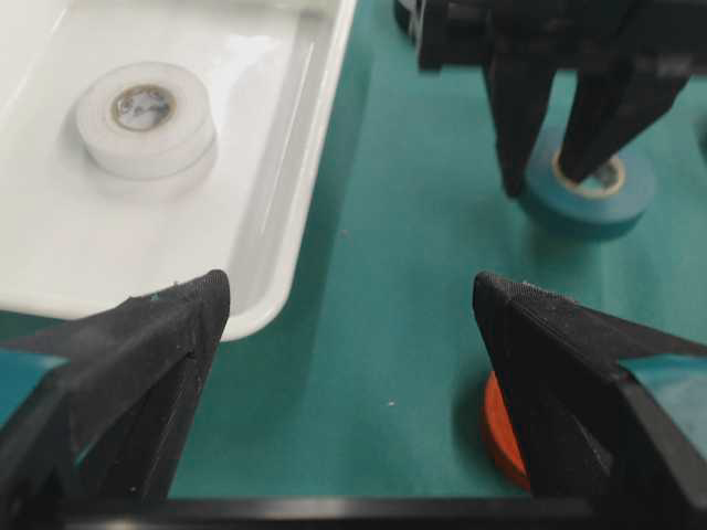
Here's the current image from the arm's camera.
Compare pixel <162, 50> with pixel <304, 273>: which one is closer to the camera?
Pixel <304, 273> is in front.
Can you estimate how far pixel <160, 473> is from pixel <433, 218>?
That's roughly 11.5 inches.
what's the real distance pixel <266, 188> to pixel <494, 89>
Best guess: 6.7 inches.
how far is pixel <529, 345> from pixel <304, 273> in real life
Roughly 10.0 inches in a straight line.
